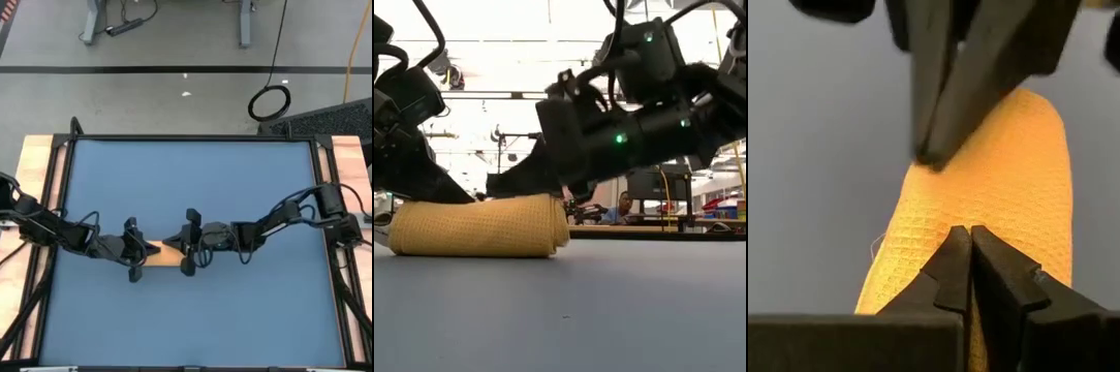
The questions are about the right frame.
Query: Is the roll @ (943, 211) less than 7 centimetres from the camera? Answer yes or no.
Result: No.
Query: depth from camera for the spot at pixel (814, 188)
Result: That's 0.177 metres.
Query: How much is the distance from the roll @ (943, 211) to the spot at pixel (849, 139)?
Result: 0.114 metres
